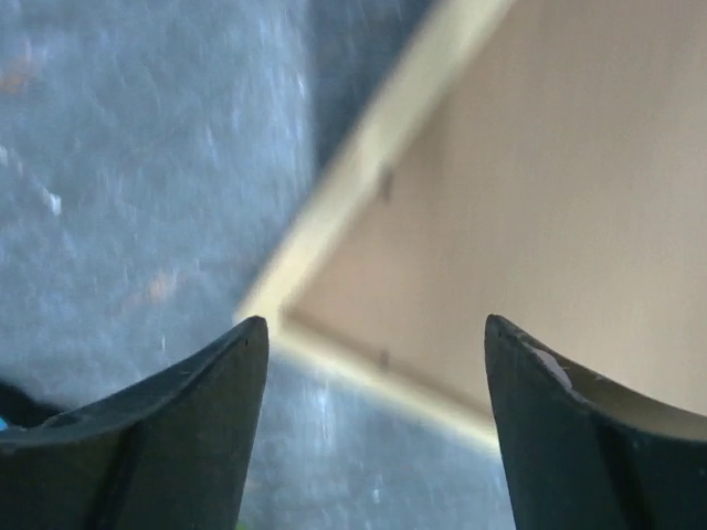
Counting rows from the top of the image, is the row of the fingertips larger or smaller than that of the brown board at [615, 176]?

The row number is larger for the fingertips.

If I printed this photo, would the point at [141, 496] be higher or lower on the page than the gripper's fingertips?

The point at [141, 496] is lower in the photo.

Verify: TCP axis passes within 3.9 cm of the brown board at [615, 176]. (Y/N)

N

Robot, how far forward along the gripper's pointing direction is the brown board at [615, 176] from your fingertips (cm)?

It's 6.3 cm.

